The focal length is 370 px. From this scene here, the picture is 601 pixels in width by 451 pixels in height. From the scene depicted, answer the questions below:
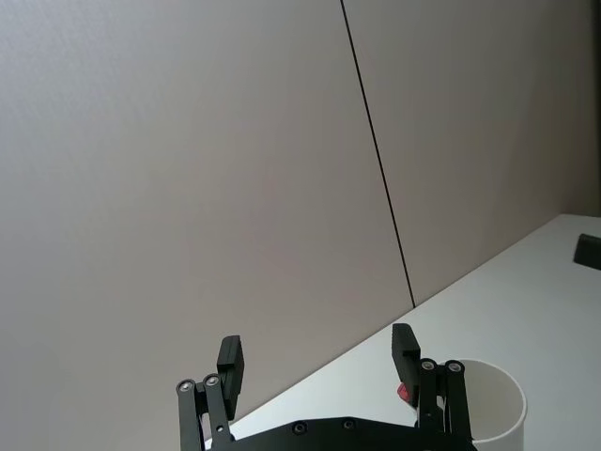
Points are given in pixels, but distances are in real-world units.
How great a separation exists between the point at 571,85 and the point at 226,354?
0.876 m

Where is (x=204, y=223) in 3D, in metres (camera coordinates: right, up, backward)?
(-0.117, -0.004, -0.444)

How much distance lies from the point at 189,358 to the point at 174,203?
0.192 meters

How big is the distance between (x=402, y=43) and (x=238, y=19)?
0.250m

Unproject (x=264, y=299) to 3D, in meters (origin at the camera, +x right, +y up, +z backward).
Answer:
(-0.050, -0.105, -0.491)

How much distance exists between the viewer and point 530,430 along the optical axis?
0.372 meters

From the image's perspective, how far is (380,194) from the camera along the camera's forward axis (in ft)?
1.831

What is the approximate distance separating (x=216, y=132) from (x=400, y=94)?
28.6cm

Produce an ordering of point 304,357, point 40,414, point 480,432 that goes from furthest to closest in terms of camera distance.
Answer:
point 304,357, point 40,414, point 480,432

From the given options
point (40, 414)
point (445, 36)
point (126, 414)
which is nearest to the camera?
point (40, 414)

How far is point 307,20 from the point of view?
47.3cm

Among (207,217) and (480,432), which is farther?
(207,217)

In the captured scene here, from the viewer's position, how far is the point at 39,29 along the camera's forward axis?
0.351 m

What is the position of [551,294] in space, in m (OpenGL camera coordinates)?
(0.377, -0.113, -0.553)

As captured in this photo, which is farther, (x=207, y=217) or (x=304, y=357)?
(x=304, y=357)

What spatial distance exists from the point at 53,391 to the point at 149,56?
37.2 centimetres

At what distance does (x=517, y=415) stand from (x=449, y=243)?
0.377m

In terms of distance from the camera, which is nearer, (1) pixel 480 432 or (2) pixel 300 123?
(1) pixel 480 432

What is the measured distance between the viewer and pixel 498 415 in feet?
1.054

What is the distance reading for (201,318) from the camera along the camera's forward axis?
0.455 m

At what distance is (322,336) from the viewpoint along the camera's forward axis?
54.0 centimetres

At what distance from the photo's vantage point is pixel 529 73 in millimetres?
675

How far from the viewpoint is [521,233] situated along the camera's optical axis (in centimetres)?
72.5
